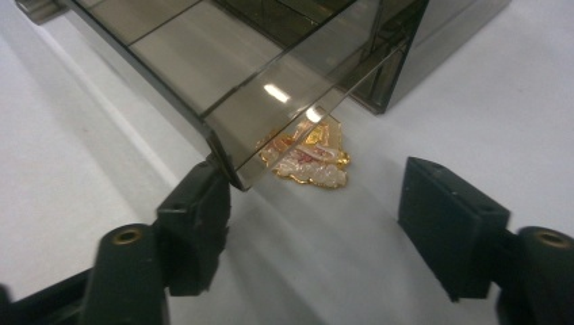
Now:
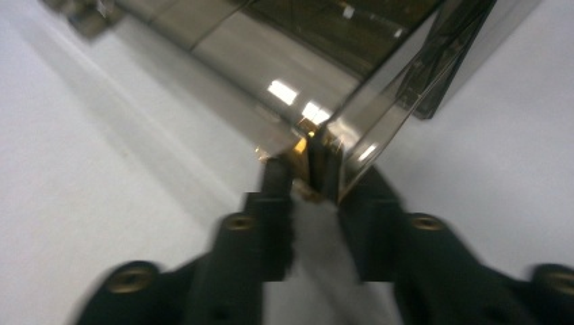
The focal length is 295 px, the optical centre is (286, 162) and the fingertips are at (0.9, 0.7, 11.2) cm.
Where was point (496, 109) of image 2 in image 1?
[443, 110]
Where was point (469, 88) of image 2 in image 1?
[420, 91]
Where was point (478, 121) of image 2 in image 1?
[427, 119]
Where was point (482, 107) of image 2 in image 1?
[431, 108]
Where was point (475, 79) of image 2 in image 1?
[427, 83]
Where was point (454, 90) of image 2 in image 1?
[404, 91]
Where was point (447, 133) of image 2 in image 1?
[397, 128]
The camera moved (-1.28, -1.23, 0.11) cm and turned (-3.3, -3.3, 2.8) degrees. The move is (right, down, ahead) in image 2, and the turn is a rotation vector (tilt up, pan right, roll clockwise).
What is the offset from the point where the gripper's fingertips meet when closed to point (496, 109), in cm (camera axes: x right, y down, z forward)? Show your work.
In image 1: (443, 110)
Lens distortion: small
Corrected for the turn = (443, 110) rotated by (3.3, 3.3, -2.8) degrees = (464, 82)
Disparity in x = 464 − 496 = -32 px
Pixels from centre = 464 − 286 = 178 px
Depth = (focal length × move right − pixels from centre × move ahead) ÷ disparity = (295 × (-1.28) − 178 × 0.11) ÷ (-32) = (-377.6 − 19.58) ÷ (-32) = -397.18 ÷ (-32) = 12.4 cm
Right of the camera = (x − centre x) × depth ÷ focal length = (496 − 286) × 12.4 ÷ 295 = 8.8 cm
Down from the camera = (y − centre y) × depth ÷ focal length = (109 − 162) × 12.4 ÷ 295 = -2.2 cm
From the fingertips = (right, down, depth) − fingertips = (8.8, -2.2, 12.4) − (0.9, 0.7, 11.2) = (7.9, -2.9, 1.2) cm
If I closed now, would that point be between the fingertips? no
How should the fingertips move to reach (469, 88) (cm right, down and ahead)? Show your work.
In image 1: (420, 91)
Lens distortion: small
Corrected for the turn = (420, 91) rotated by (3.3, 3.3, -2.8) degrees = (439, 63)
Disparity in x = 439 − 469 = -30 px
Pixels from centre = 439 − 286 = 153 px
Depth = (focal length × move right − pixels from centre × move ahead) ÷ disparity = (295 × (-1.28) − 153 × 0.11) ÷ (-30) = (-377.6 − 16.83) ÷ (-30) = -394.43 ÷ (-30) = 13.1 cm
Right of the camera = (x − centre x) × depth ÷ focal length = (469 − 286) × 13.1 ÷ 295 = 8.1 cm
Down from the camera = (y − centre y) × depth ÷ focal length = (88 − 162) × 13.1 ÷ 295 = -3.3 cm
From the fingertips = (right, down, depth) − fingertips = (8.1, -3.3, 13.1) − (0.9, 0.7, 11.2) = (7.2, -4.0, 1.9) cm
If I closed now, would that point be between the fingertips? no
